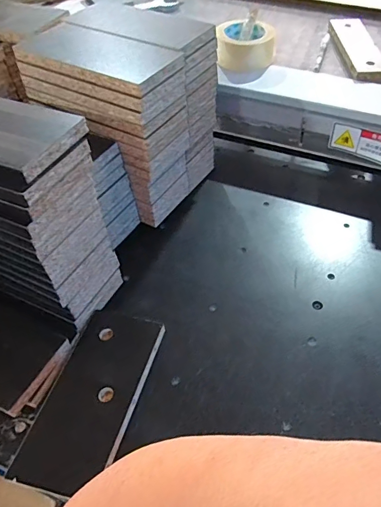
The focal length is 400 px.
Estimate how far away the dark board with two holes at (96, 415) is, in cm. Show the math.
Edges: (139, 318), (47, 491)
Actual span ~ 21.0 cm
Apparent span = sqrt((139 - 47)**2 + (491 - 318)**2) = 196 px
Distance from the camera = focal length * actual span / apparent span = 400 * 21.0 / 196 = 42.9 cm
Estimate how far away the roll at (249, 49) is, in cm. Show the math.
Edges: (217, 46), (275, 46)
Actual span ~ 10.3 cm
Apparent span = 275 - 217 = 58 px
Distance from the camera = focal length * actual span / apparent span = 400 * 10.3 / 58 = 71.0 cm
